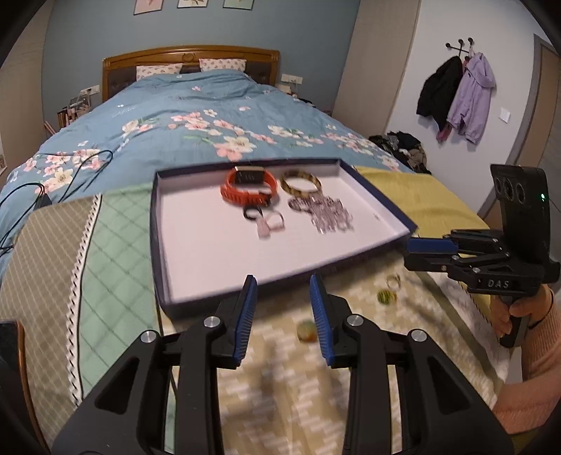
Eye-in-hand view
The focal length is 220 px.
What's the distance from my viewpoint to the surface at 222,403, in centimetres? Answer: 10.3
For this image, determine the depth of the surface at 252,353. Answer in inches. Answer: 5.4
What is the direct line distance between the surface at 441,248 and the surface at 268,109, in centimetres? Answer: 113.0
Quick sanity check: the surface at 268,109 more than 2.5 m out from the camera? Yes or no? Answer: no
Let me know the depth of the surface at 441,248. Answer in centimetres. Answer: 17.3
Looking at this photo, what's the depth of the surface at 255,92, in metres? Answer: 1.474
